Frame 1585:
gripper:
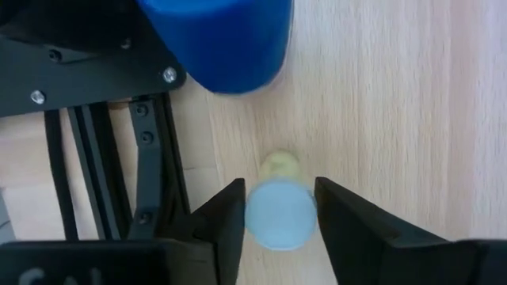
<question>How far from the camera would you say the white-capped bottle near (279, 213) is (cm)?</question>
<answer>9.6 centimetres</answer>
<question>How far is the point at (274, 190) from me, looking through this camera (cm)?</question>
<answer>9.6 centimetres</answer>
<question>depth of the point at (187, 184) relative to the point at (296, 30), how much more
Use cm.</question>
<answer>7.2 centimetres</answer>
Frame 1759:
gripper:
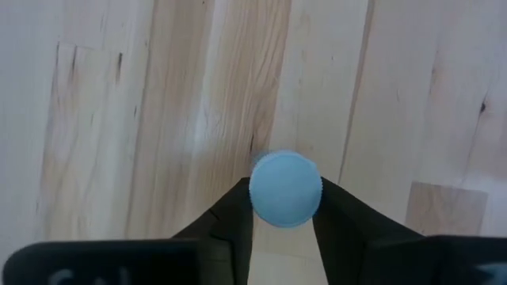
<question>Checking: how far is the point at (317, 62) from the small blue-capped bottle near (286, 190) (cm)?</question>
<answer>9.2 centimetres</answer>
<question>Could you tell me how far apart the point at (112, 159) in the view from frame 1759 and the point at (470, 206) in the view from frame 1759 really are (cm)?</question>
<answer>21.4 centimetres</answer>
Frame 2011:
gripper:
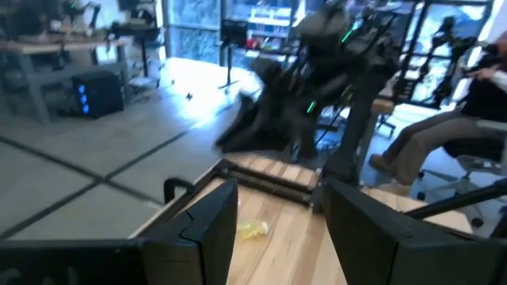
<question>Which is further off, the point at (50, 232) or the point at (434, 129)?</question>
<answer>the point at (434, 129)</answer>
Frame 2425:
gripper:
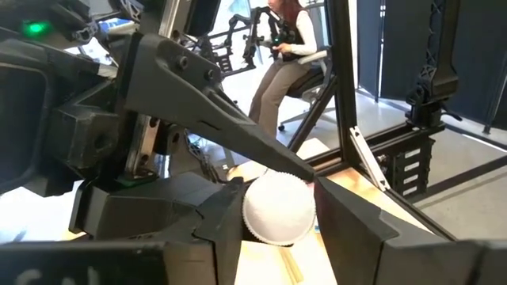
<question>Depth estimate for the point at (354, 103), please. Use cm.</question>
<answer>55.8 centimetres</answer>
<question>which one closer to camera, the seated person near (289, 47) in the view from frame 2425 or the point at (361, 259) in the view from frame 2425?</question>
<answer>the point at (361, 259) in the view from frame 2425</answer>
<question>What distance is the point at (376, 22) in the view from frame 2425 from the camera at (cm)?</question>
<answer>258.9 centimetres</answer>
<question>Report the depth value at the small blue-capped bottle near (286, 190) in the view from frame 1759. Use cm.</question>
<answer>8.6 centimetres</answer>
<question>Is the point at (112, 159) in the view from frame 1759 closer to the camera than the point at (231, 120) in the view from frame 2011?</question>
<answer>yep</answer>
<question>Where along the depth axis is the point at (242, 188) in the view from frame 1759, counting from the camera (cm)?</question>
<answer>9.3 centimetres</answer>
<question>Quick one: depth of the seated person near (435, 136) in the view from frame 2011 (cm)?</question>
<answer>189.2 centimetres</answer>
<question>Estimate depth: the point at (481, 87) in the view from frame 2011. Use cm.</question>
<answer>168.1 centimetres</answer>
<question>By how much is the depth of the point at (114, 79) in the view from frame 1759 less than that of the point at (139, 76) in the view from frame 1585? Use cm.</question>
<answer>2.8 centimetres</answer>
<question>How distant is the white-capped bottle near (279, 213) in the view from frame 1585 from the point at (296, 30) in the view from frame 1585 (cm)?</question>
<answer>10.1 centimetres</answer>
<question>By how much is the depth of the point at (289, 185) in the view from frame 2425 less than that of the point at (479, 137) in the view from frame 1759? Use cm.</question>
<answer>6.2 centimetres</answer>
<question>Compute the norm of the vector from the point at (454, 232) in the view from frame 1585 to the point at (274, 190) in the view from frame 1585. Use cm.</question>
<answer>12.6 centimetres</answer>
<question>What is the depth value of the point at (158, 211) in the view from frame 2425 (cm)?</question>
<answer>10.3 centimetres</answer>
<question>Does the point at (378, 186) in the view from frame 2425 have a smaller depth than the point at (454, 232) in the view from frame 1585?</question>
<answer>nope</answer>
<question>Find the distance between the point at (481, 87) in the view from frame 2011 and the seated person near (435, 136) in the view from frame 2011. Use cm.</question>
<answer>41.3 centimetres</answer>
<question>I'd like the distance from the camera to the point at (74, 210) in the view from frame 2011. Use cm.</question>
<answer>177.3 centimetres</answer>
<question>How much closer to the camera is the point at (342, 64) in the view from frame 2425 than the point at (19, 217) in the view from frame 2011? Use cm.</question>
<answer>115.9 centimetres</answer>
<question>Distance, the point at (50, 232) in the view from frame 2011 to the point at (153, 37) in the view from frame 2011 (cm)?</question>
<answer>348.3 centimetres</answer>
